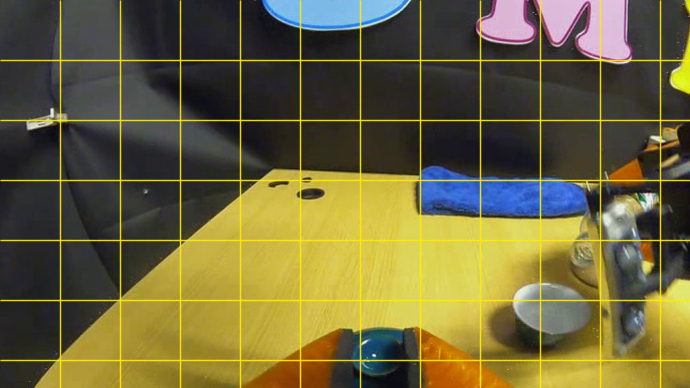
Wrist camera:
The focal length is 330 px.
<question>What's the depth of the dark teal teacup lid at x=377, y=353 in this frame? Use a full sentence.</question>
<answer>The dark teal teacup lid at x=377, y=353 has a depth from the camera of 12.0 centimetres.</answer>
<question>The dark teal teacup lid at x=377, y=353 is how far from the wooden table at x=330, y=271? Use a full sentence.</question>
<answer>The wooden table at x=330, y=271 and the dark teal teacup lid at x=377, y=353 are 28.6 centimetres apart.</answer>
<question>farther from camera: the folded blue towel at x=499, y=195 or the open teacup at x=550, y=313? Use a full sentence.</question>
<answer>Of the two, the folded blue towel at x=499, y=195 and the open teacup at x=550, y=313, the farther is the folded blue towel.</answer>
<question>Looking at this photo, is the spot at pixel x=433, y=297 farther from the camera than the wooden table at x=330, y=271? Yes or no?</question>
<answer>no</answer>
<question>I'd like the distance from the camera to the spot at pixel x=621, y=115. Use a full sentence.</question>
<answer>In this image, the depth of the spot at pixel x=621, y=115 is roughly 52.2 centimetres.</answer>
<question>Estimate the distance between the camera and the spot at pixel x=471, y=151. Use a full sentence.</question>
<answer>The depth at the spot at pixel x=471, y=151 is 66.6 centimetres.</answer>
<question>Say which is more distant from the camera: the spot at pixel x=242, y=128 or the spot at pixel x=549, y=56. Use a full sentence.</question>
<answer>Ranking the spot at pixel x=242, y=128 and the spot at pixel x=549, y=56 by depth, the farther comes out as the spot at pixel x=242, y=128.</answer>
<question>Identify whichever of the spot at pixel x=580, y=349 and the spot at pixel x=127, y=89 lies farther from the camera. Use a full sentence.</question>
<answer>From the camera's viewpoint, the farther of the spot at pixel x=580, y=349 and the spot at pixel x=127, y=89 is the spot at pixel x=127, y=89.</answer>
